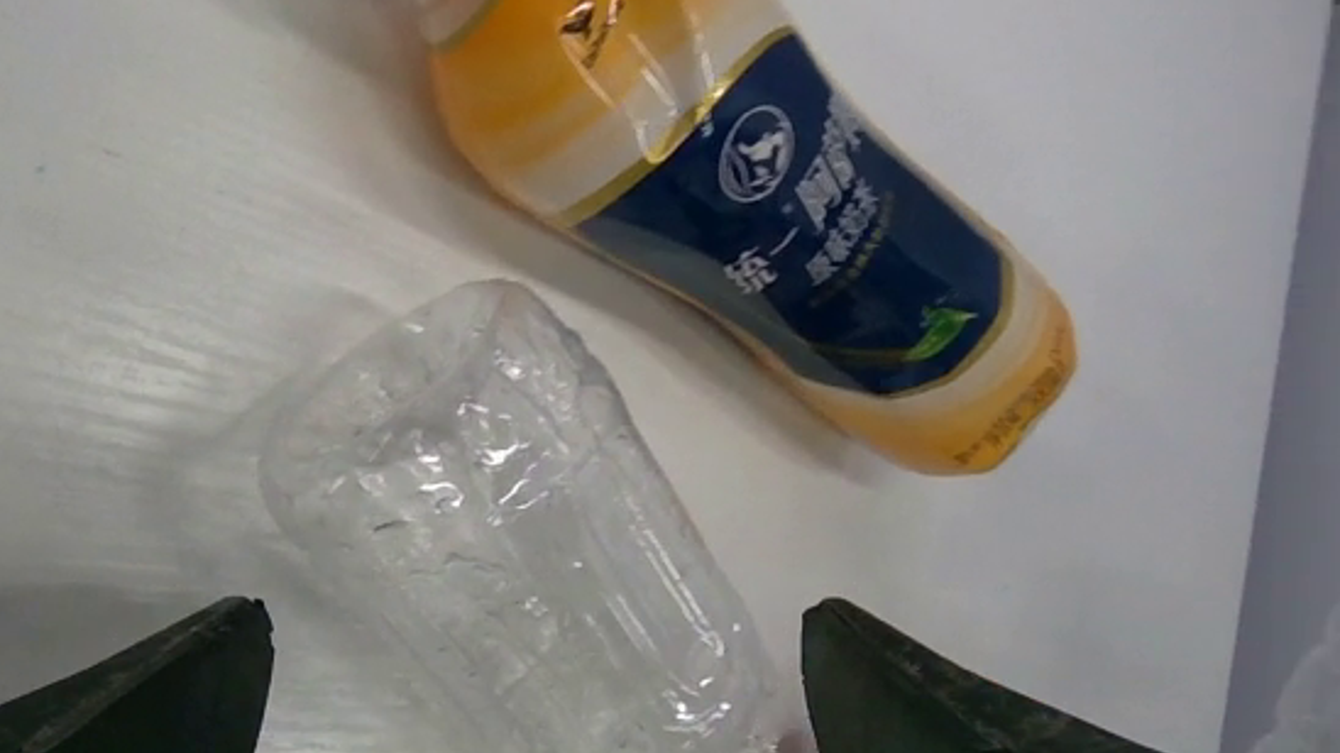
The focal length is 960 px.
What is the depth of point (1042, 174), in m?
0.358
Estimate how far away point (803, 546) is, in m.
0.281
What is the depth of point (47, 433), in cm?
15.2
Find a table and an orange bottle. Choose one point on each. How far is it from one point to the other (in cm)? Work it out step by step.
Table: at (6, 284), depth: about 14.7 cm
Orange bottle: at (739, 187), depth: about 17.3 cm
Offset in the image plane: about 12.1 cm
Depth offset = 17.3 - 14.7 = 2.6 cm
Straight-line distance = sqrt(offset in the image plane^2 + depth offset^2) = sqrt(12.1^2 + 2.6^2) = 12.4 cm
